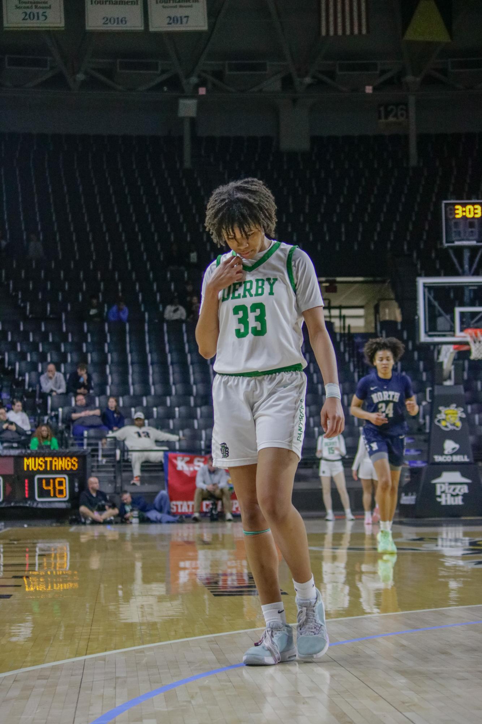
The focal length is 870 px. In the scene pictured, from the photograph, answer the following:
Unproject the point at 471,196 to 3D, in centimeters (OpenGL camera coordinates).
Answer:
(668, 479, -2516)

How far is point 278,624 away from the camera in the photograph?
351 centimetres

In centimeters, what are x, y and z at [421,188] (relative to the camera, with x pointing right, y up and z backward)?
(535, 514, -2575)

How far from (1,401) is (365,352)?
32.2 feet

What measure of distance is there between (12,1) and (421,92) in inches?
526

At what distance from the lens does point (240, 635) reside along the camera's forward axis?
13.1 feet

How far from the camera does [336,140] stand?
27.3m

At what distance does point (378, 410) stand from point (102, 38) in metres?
19.6

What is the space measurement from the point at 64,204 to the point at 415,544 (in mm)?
18928

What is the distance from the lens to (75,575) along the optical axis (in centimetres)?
655

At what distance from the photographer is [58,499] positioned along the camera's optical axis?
43.7 ft

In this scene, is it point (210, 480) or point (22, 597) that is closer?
point (22, 597)

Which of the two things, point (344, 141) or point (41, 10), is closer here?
point (41, 10)

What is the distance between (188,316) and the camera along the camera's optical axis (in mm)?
21172

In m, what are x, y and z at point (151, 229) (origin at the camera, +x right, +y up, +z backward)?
(-2.53, 3.74, -24.44)

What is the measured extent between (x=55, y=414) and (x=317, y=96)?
1467cm

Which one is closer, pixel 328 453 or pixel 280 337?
pixel 280 337

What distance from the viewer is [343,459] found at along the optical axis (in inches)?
672

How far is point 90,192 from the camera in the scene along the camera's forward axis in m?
25.5

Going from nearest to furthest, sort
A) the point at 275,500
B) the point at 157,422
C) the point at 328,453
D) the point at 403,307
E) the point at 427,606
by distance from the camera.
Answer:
the point at 275,500, the point at 427,606, the point at 328,453, the point at 157,422, the point at 403,307

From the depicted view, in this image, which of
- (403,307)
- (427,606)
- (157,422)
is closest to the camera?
(427,606)

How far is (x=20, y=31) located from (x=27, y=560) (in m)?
19.7

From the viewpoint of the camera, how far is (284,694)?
289 centimetres
